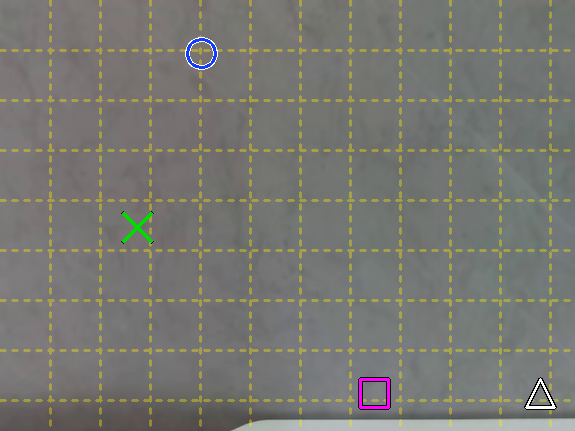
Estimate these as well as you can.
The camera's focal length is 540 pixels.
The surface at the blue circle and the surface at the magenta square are 33.7 centimetres apart.
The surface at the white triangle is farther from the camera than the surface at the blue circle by 8.6 centimetres.
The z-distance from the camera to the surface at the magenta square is 50.9 centimetres.
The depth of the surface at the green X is 46.7 centimetres.
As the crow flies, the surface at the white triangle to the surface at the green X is 38.9 centimetres.
